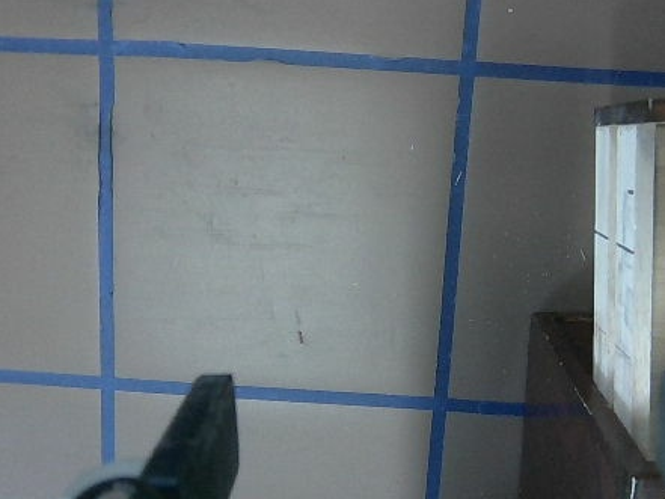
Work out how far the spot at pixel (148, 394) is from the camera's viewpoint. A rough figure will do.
~520 mm

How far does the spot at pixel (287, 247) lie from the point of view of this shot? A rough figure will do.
~486 mm

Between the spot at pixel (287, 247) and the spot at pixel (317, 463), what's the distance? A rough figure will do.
~160 mm

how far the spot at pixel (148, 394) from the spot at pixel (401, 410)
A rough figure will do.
~180 mm

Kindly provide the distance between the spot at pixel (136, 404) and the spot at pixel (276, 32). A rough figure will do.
~279 mm

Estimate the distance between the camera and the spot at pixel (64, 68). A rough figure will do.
~474 mm

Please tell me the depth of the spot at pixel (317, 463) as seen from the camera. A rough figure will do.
~520 mm

